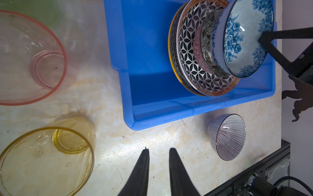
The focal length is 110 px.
[INFO] end effector tip to the pink tumbler near (32, 59) distance: 9.4in
